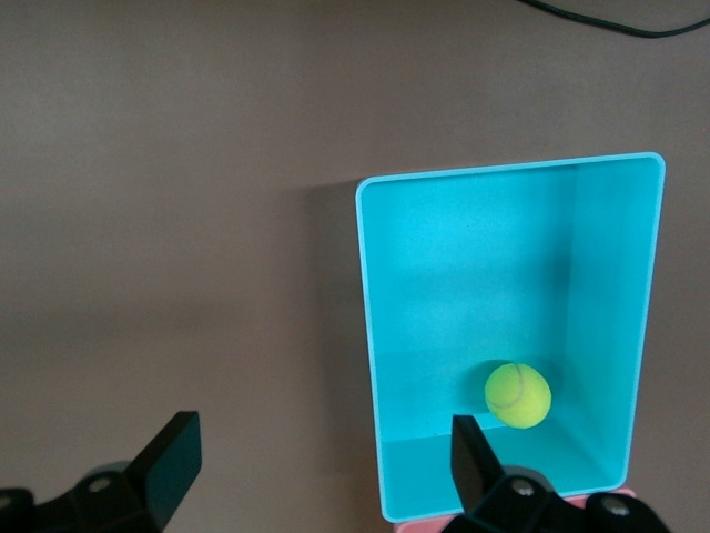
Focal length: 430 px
Prompt: What would it take, sideways and vertically, for the arm to point at the blue bin @ (518, 263)?
Response: right 182 mm / up 31 mm

Prompt: Along the line the hand is pointing, how far ahead of the fingertips does the blue bin @ (518, 263) lie?
Response: about 288 mm

Prompt: I need to center on the tennis ball @ (518, 396). Shift left or right?
Response: right

Prompt: please estimate depth for the tennis ball @ (518, 396)
Response: about 427 mm

